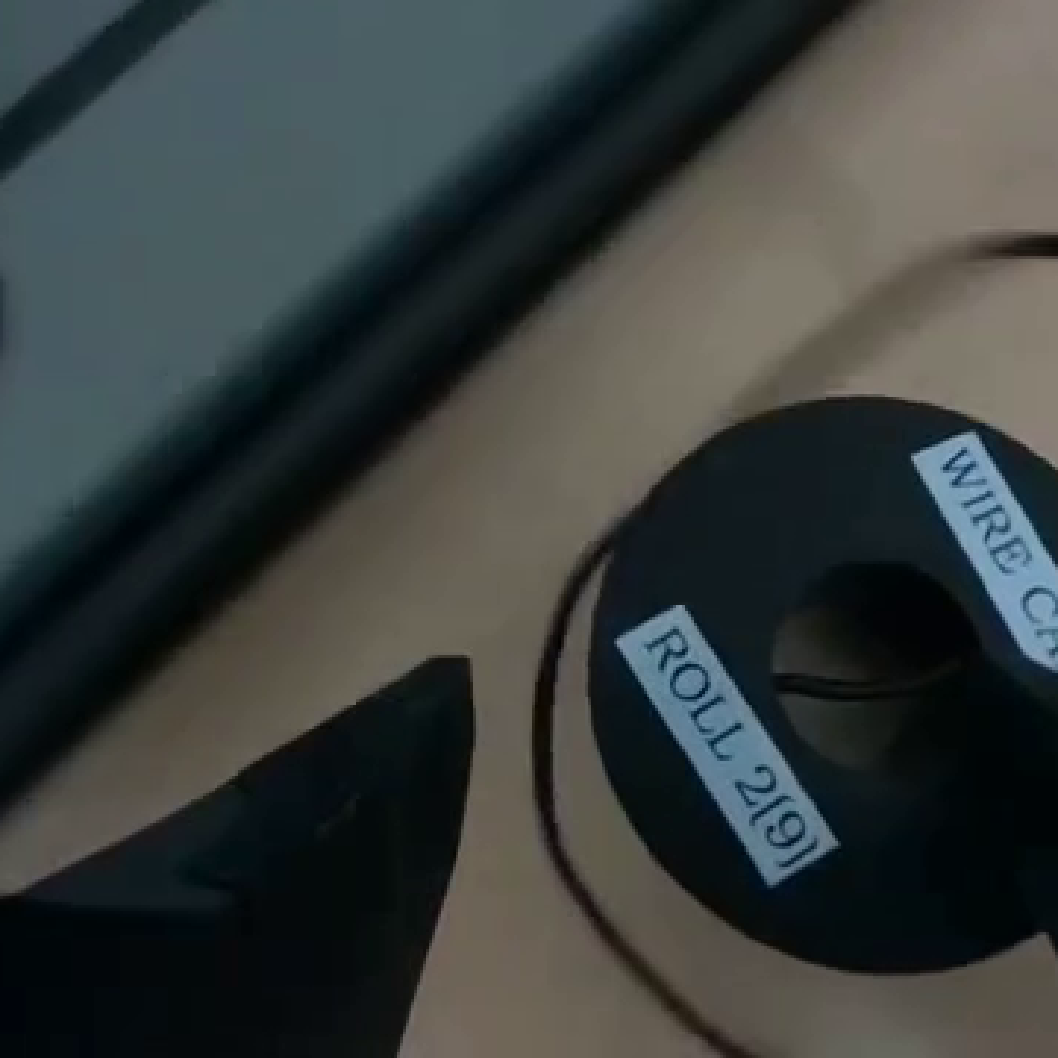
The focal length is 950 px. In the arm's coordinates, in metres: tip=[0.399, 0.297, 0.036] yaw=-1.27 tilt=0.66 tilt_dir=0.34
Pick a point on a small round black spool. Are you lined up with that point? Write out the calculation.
Small round black spool: pixel (792, 504)
Where the gripper would land, going straight down: (732, 703)
Error right in the picture: about 0.007 m
Error up in the picture: about 0.021 m
Picture right, in the arm's axes = (cos(yaw), sin(yaw)) = (cos(-1.27), sin(-1.27)) = (0.296, -0.955)
Picture up, in the arm's axes = (-sin(yaw), cos(yaw)) = (0.955, 0.296)
Move = error right * picture right + error up * picture up = 0.007 * (0.296, -0.955) + 0.021 * (0.955, 0.296) = (0.022, 0.000) m
Target = tip + move = (0.399, 0.297) + (0.022, 0.000) = (0.421, 0.297) m
Distance to move = sqrt(0.022^2 + 0.000^2) = 0.022 m
Lined up (within 0.02 m)? 0.022 >= 0.02, so no
